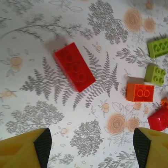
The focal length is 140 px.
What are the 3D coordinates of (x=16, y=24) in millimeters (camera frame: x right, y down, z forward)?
(-88, -77, 179)

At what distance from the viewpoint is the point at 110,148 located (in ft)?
0.811

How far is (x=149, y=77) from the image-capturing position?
256mm

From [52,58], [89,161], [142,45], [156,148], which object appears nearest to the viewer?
[156,148]

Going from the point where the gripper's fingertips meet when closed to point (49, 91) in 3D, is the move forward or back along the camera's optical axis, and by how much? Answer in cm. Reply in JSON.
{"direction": "forward", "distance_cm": 10.7}

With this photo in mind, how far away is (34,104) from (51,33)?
0.105 meters

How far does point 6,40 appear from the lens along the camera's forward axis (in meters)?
0.176

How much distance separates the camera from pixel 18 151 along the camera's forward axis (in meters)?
0.064

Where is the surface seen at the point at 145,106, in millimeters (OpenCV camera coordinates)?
(127, 46, 273)

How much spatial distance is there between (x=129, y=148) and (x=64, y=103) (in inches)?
6.51

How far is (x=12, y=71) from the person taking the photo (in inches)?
7.13

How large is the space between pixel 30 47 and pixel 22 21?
3.3 centimetres

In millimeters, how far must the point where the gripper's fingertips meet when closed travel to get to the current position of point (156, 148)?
43

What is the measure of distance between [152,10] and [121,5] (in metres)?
0.074

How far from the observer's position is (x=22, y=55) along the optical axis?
0.185 metres

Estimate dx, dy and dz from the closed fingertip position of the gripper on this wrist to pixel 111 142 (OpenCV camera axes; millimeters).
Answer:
(45, 72, 153)

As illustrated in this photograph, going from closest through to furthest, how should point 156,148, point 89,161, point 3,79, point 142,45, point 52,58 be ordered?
point 156,148, point 3,79, point 52,58, point 89,161, point 142,45

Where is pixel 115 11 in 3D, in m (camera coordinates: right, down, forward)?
(0.054, -0.127, 0.233)

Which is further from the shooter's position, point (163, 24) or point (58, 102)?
point (163, 24)

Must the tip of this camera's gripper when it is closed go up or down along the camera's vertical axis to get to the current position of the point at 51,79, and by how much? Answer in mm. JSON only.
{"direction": "up", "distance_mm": 42}

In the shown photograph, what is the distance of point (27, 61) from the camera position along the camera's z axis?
18.7cm

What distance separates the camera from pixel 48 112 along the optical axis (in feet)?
0.662

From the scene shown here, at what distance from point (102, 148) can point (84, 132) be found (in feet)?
0.164

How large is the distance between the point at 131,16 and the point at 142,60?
3.36 inches

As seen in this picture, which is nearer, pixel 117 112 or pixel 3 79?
pixel 3 79

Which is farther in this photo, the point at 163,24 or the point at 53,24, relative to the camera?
the point at 163,24

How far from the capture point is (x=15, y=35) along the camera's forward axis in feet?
0.590
